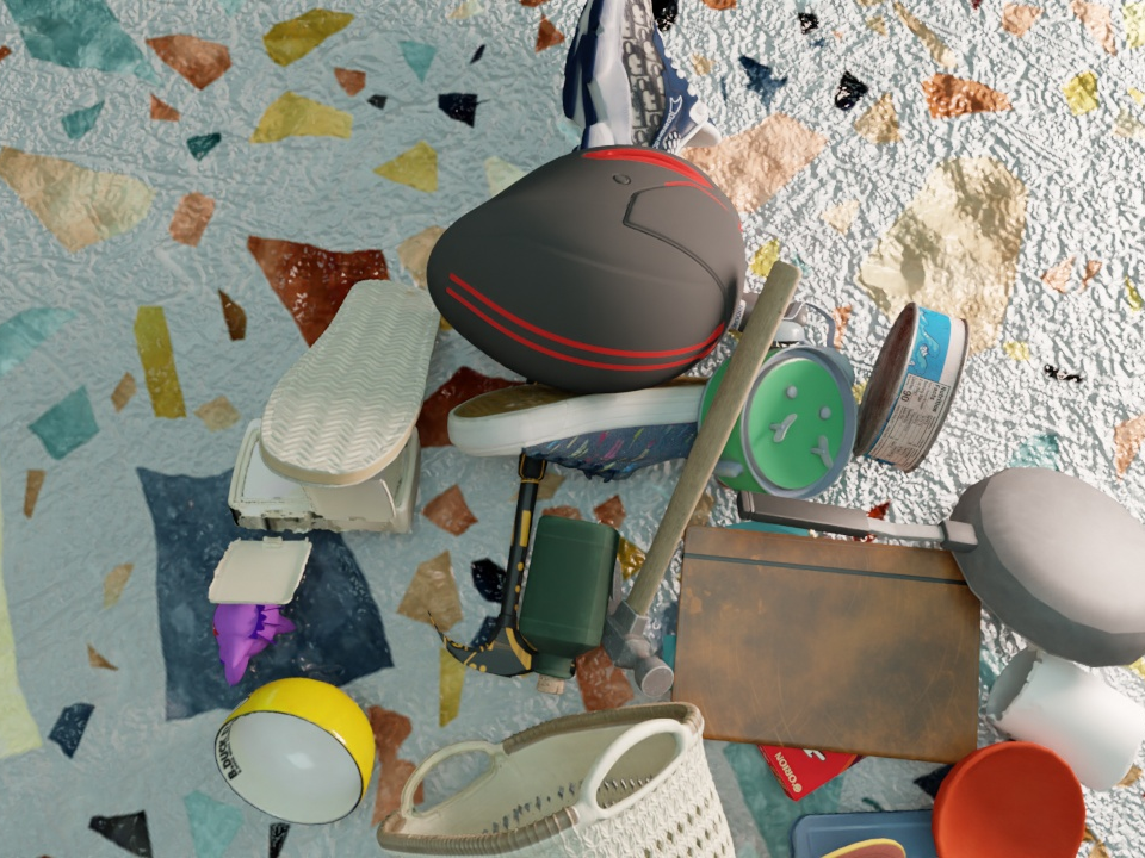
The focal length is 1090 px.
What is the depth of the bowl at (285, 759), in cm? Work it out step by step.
Edges: (215, 750), (375, 750)
Actual size across the view ≈ 12.1 cm
Size in the image = 375 - 215 = 160 px
Distance = focal length × actual size / size in the image = 1090 × 12.1 / 160 = 82.4 cm
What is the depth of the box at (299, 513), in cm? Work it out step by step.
Edges: (227, 504), (415, 504)
Actual size across the view ≈ 14.4 cm
Size in the image = 415 - 227 = 188 px
Distance = focal length × actual size / size in the image = 1090 × 14.4 / 188 = 83.5 cm
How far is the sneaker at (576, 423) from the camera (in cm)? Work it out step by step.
Edges: (448, 437), (698, 426)
Actual size across the view ≈ 19.8 cm
Size in the image = √((698 - 448)² + (437 - 426)²) = 250 px
Distance = focal length × actual size / size in the image = 1090 × 19.8 / 250 = 86.3 cm
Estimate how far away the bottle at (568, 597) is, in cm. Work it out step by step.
Edges: (582, 520), (551, 677)
Actual size across the view ≈ 12.3 cm
Size in the image = √((582 - 551)² + (677 - 520)²) = 160 px
Distance = focal length × actual size / size in the image = 1090 × 12.3 / 160 = 83.8 cm
